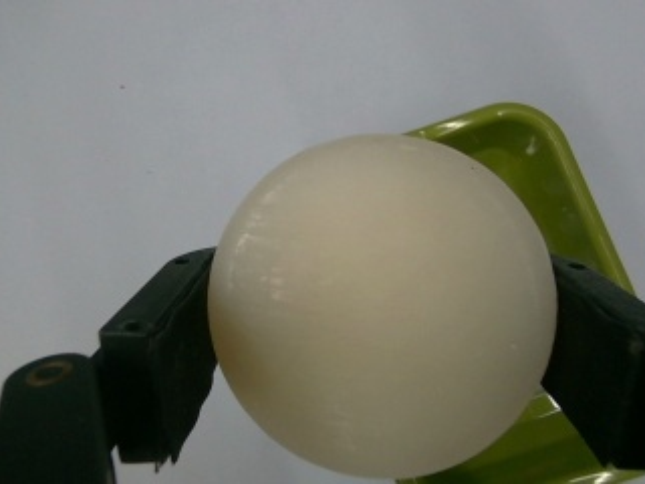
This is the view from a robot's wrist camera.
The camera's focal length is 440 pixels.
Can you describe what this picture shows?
A black gripper is holding a smooth, off-white round object in front of a green tray on a pale surface.
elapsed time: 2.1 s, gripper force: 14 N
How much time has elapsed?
The elapsed time is 2.1 s.
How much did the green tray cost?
I can't tell the tray's price from the photo.
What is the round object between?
The black gripper fingers
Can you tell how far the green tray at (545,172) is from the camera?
~15.3 cm.
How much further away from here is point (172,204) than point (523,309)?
~12.0 cm.
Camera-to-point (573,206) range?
~14.7 cm.
